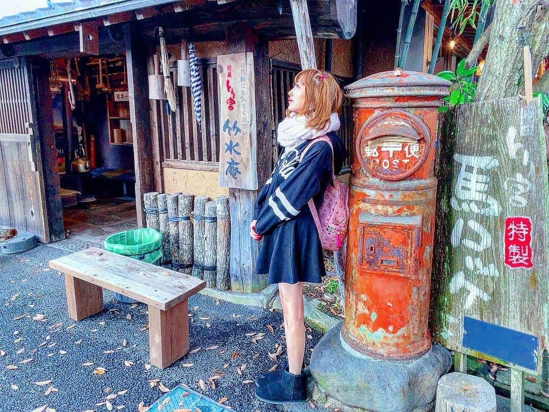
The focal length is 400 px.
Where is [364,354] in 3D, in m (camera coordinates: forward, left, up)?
(3.00, -0.67, -1.10)

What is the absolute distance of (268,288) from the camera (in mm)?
4906

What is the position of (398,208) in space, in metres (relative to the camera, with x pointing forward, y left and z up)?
(2.74, -0.84, -0.02)

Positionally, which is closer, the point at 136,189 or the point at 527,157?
the point at 527,157

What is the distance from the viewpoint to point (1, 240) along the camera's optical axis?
6.77m

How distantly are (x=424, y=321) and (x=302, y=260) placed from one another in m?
1.01

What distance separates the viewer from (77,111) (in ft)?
36.4

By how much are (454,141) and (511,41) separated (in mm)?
747

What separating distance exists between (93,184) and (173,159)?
6.32m

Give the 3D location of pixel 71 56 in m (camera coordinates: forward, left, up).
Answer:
(6.26, 3.13, 2.32)

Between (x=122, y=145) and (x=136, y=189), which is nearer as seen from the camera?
(x=136, y=189)

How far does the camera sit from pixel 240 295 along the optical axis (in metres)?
4.90

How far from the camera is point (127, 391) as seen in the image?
130 inches

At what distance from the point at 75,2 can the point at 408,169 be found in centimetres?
396

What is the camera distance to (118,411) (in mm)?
3088

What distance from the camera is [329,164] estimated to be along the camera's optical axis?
2801 mm

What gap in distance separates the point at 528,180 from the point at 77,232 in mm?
7290

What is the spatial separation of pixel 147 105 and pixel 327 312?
3661 millimetres

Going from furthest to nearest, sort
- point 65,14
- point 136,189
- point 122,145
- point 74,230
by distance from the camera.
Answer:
1. point 122,145
2. point 74,230
3. point 136,189
4. point 65,14

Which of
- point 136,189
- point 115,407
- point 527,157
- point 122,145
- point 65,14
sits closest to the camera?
point 527,157

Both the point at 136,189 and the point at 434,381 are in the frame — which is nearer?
the point at 434,381

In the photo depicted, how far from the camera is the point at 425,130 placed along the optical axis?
2621mm

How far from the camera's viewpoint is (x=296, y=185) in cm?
274
